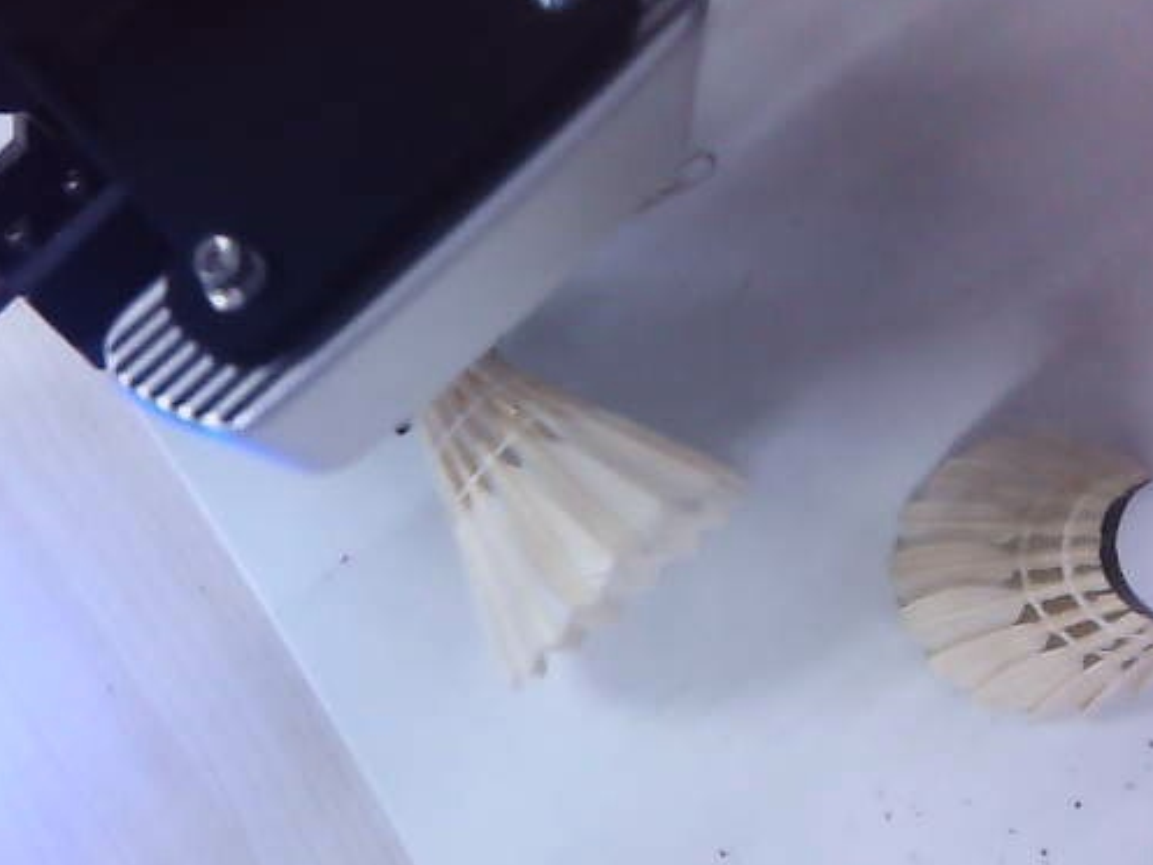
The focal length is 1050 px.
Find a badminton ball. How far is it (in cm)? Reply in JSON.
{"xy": [1033, 568], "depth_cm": 20.3}
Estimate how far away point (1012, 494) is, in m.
0.22
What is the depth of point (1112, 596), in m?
0.18
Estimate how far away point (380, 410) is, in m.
0.11
